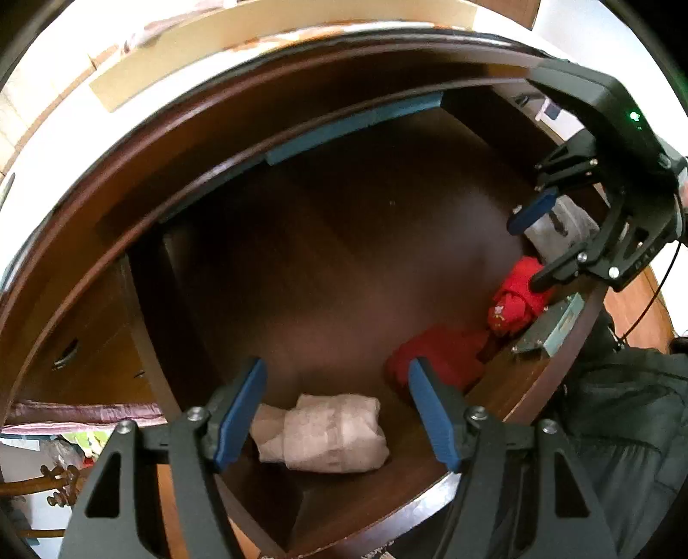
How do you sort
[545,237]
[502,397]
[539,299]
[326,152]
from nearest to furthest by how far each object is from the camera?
[502,397]
[539,299]
[545,237]
[326,152]

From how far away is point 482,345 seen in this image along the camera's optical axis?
21.5cm

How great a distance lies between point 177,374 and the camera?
0.504 feet

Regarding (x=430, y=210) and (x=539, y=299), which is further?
(x=430, y=210)

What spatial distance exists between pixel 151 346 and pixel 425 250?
0.847ft

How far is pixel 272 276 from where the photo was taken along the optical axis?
0.252 meters

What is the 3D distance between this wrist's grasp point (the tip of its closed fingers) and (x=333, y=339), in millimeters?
103

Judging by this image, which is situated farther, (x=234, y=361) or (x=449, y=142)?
(x=449, y=142)

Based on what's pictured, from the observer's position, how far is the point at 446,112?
0.330m

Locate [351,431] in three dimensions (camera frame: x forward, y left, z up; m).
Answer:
(0.154, -0.010, -0.090)

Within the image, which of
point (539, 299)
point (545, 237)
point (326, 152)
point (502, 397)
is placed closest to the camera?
point (502, 397)

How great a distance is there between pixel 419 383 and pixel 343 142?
311mm

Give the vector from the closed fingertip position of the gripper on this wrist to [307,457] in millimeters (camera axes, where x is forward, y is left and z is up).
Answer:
(22, 19, -77)

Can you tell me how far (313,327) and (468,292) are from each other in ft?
0.525

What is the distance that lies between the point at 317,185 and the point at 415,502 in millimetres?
303

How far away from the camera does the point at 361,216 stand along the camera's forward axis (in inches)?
10.66

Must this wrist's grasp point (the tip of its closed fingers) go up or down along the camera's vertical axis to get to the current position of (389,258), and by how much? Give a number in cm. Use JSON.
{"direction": "up", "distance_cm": 7.0}

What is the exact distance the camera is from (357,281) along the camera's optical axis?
249 mm

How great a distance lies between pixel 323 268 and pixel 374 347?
8.9cm

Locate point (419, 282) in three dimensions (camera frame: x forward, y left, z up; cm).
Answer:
(24.9, -8.2, 1.1)

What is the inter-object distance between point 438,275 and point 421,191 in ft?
0.346

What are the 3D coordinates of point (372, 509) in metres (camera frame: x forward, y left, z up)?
(0.114, -0.022, -0.127)

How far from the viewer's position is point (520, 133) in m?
0.236

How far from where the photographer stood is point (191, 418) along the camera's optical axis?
0.227 ft

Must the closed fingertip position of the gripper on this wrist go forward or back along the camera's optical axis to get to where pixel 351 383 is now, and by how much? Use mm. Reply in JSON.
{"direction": "forward", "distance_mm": 91}

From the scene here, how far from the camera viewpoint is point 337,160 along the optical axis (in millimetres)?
295

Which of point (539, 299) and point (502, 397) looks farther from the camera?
point (539, 299)
